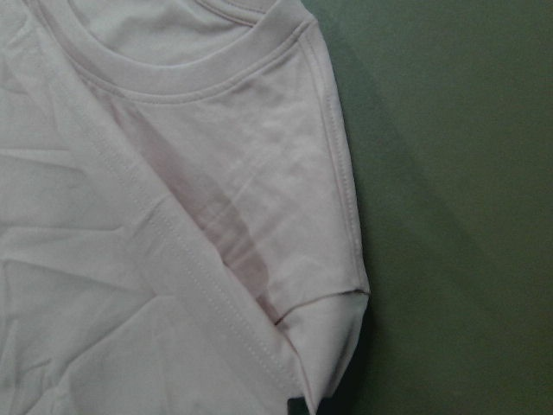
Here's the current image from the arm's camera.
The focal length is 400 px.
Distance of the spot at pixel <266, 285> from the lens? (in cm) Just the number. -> 19.5
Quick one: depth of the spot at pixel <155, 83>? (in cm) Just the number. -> 21.1
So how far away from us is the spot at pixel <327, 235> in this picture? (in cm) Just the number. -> 18.9
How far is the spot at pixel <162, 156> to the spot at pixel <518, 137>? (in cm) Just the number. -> 17.5
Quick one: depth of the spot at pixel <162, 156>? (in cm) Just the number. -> 20.8
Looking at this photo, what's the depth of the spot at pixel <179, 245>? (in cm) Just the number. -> 19.5
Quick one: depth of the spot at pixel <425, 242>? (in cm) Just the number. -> 18.8
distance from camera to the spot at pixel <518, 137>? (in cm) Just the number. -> 18.8
